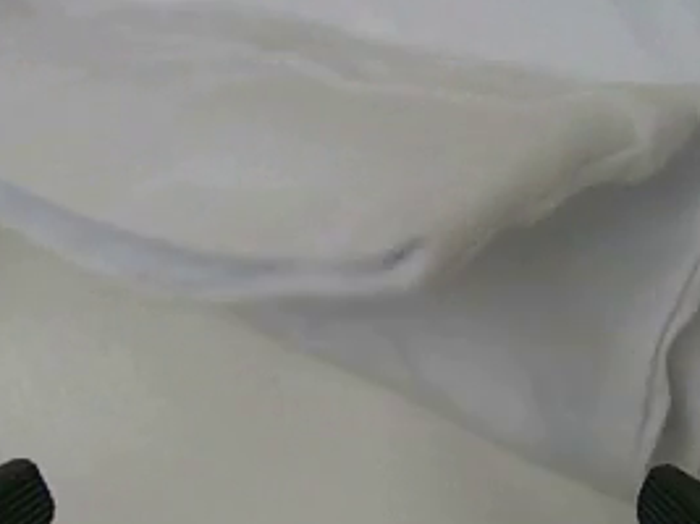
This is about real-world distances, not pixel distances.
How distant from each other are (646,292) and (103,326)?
0.22 metres

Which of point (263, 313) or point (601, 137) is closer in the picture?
point (601, 137)

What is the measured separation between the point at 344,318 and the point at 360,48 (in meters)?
0.08

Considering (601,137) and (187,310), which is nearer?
(601,137)

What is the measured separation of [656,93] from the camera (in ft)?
0.86

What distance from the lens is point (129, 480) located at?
1.300 ft

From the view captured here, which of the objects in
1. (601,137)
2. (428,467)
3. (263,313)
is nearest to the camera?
(601,137)

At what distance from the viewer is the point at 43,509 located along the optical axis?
0.491 feet

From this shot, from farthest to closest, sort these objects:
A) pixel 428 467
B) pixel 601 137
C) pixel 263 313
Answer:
pixel 263 313
pixel 428 467
pixel 601 137

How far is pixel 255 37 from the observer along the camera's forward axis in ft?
1.11

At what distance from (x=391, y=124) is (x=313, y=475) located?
0.403 feet

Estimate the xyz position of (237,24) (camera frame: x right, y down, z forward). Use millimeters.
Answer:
(-37, -77, 346)

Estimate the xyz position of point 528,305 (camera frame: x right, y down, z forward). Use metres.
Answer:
(0.050, 0.012, 0.288)

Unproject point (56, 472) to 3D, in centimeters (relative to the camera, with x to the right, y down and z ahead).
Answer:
(-12.3, 8.8, 42.6)

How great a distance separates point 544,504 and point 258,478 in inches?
4.35

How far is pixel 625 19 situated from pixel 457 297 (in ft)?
0.29

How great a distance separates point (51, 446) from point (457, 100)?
0.24 m

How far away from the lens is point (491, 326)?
0.29 m

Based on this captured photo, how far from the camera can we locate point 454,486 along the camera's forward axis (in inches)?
12.02

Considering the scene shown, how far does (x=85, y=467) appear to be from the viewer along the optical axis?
1.356ft

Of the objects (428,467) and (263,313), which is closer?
(428,467)

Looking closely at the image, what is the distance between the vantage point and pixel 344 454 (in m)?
0.33

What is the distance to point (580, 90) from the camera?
27.5 cm
